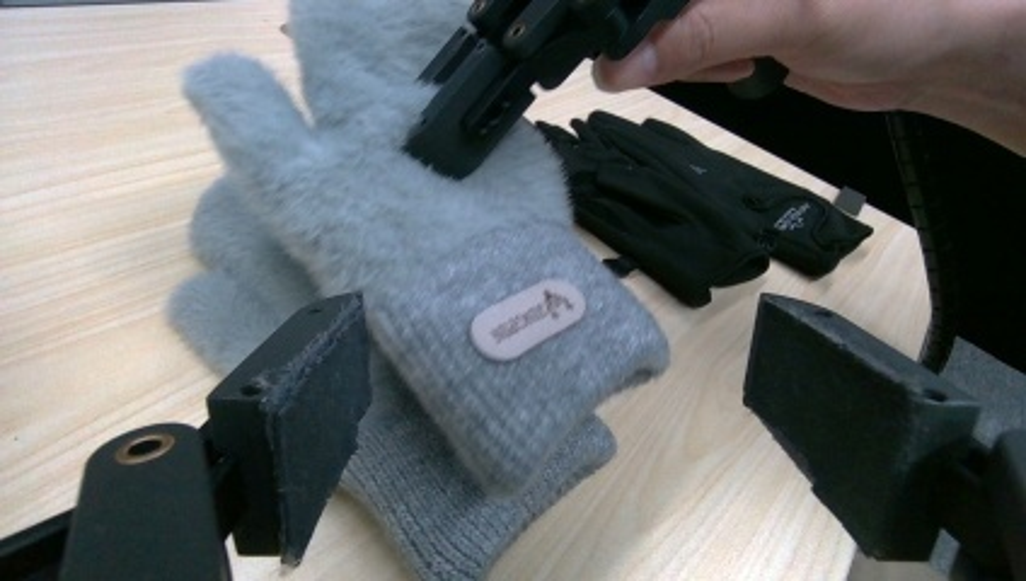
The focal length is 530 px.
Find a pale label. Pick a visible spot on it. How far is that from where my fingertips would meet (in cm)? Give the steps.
Where the fingertips would meet: pixel (558, 325), depth ≈ 11.4 cm
Pale label: pixel (526, 320), depth ≈ 14.2 cm
Ahead = object depth − fingertip depth = 14.2 − 11.4 = 2.8 cm
Right of the fingertips ≈ -0.6 cm
Down from the fingertips ≈ 0.1 cm
Straight-line distance = √(ahead² + right² + down²) = √(2.8² + (-0.6)² + 0.1²) = 2.9 cm
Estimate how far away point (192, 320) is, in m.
0.208
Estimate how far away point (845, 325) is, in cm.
8.3
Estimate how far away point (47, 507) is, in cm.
15.8
